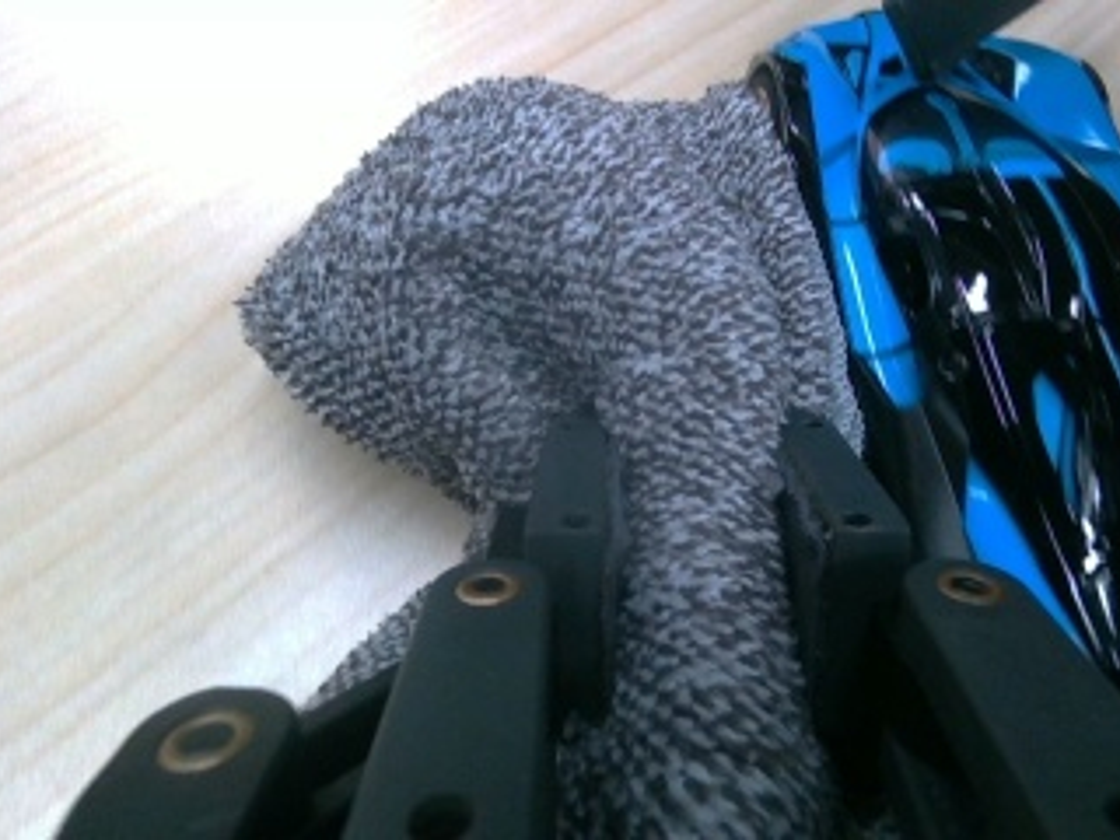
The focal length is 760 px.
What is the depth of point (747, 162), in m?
0.105
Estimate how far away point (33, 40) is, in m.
0.155
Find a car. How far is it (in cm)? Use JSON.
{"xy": [1016, 313], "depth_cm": 10.9}
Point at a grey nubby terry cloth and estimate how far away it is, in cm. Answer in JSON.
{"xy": [558, 260], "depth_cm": 8.6}
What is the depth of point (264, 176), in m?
0.147
